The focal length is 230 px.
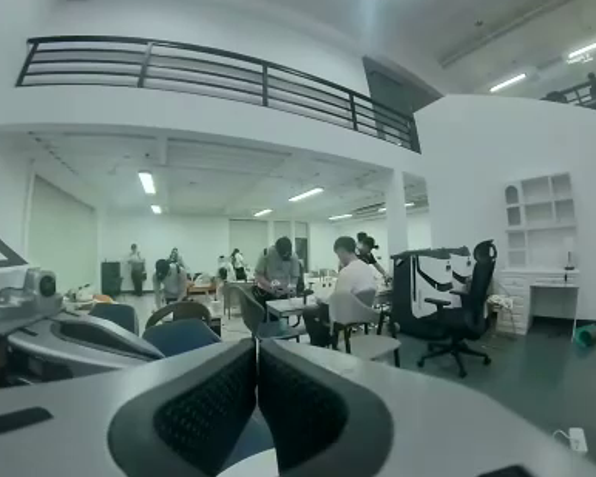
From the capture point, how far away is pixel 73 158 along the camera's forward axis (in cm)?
259.9

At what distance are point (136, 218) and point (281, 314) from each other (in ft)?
17.705

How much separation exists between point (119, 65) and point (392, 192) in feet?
14.456

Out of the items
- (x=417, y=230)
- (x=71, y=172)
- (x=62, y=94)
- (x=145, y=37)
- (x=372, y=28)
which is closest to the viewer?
(x=62, y=94)

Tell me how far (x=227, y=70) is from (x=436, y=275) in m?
3.827

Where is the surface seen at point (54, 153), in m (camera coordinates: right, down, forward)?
(-3.824, -1.334, 2.361)

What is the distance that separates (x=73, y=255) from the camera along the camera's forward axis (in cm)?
363.9

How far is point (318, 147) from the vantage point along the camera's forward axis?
2.966m

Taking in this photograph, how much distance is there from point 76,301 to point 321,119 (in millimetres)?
5561

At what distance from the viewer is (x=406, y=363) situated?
2.262 meters

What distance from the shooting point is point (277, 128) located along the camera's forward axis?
104.59 inches

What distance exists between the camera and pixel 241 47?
281.5 centimetres

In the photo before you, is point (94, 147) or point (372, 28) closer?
point (94, 147)

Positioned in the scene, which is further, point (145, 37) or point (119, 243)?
point (119, 243)

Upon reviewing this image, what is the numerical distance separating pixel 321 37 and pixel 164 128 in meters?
3.736

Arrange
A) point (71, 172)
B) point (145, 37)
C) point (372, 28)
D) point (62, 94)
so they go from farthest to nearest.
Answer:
point (372, 28) > point (71, 172) > point (145, 37) > point (62, 94)

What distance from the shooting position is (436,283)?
2.871 metres

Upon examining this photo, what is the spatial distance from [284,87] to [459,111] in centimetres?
313.9

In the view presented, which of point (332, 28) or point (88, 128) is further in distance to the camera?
point (332, 28)

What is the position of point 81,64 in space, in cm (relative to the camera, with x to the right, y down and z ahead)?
(-257.8, -216.0, 165.1)

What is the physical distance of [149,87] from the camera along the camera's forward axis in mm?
2086

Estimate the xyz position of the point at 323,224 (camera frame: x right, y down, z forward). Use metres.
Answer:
(0.888, -0.474, 8.140)

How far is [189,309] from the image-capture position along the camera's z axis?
1898 millimetres
